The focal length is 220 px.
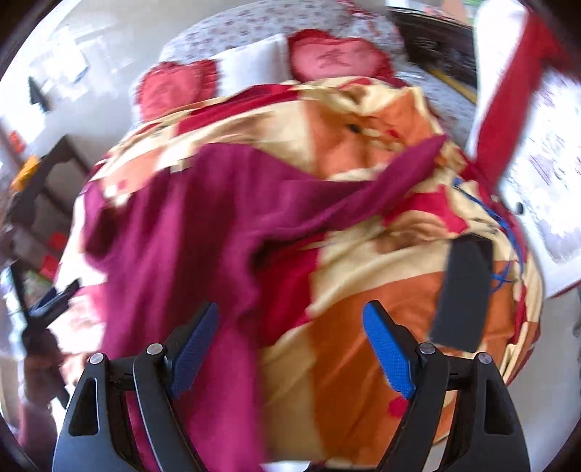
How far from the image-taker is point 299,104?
0.390 metres

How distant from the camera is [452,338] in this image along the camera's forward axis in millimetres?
196

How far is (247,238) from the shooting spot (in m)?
0.253

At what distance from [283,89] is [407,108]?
0.307 m

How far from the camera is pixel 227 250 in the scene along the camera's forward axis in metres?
0.271

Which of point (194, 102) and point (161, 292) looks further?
point (194, 102)

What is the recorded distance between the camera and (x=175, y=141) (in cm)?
41.3

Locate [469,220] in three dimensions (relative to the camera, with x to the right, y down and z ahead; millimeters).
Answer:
(249, -33, 238)

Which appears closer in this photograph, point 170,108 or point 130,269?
point 130,269

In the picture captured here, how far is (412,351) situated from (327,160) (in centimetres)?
31.8

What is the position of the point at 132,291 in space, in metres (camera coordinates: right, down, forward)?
(-0.249, 0.074, 0.281)

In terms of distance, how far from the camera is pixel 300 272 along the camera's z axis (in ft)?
0.814

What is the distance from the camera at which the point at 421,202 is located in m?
0.278

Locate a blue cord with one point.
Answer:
(511, 236)

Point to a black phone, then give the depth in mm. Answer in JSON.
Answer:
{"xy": [461, 290], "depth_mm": 218}

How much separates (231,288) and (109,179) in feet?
1.624

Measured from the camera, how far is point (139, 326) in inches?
9.78

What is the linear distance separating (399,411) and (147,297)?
1.158 feet

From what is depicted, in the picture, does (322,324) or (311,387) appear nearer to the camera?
(311,387)
